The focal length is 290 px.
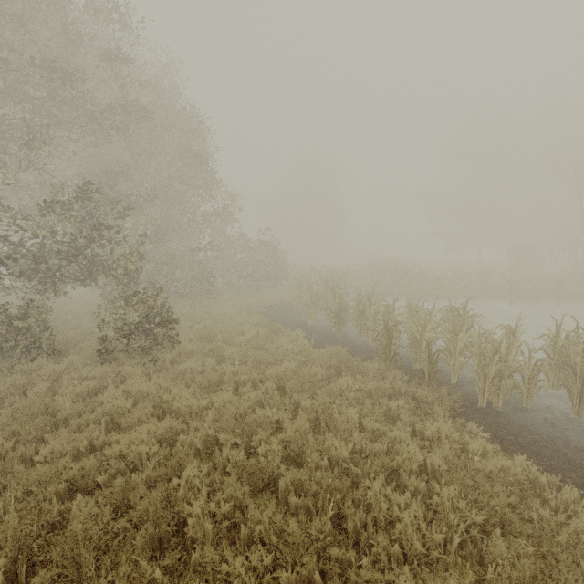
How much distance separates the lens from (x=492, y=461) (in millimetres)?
4246

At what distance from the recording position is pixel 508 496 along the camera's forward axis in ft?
14.2

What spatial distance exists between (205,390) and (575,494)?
6.71m

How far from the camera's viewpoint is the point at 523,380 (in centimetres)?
665

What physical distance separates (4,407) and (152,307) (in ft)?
12.6

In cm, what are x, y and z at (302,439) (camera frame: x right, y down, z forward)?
(18, 256, 507)

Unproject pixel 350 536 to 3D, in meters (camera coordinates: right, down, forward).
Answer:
(0.74, 3.07, 3.67)

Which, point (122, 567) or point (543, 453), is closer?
point (122, 567)

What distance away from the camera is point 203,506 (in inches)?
143

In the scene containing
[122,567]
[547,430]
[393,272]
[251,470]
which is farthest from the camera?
[393,272]

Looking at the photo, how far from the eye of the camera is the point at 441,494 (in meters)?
3.78

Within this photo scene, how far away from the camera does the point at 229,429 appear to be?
519 centimetres

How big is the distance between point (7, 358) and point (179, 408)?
7.56 meters

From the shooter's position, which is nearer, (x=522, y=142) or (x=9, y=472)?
(x=9, y=472)

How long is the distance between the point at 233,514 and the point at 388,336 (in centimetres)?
535

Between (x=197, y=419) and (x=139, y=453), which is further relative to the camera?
(x=197, y=419)

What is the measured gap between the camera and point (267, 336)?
11219mm

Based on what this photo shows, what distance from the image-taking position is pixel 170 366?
28.3 feet

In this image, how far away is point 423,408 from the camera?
6.44 metres

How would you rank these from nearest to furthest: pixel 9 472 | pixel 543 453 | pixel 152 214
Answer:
pixel 9 472 < pixel 543 453 < pixel 152 214

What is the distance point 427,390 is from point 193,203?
14.6 metres

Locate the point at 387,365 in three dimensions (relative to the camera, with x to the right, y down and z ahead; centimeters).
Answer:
(256, 197, 785)
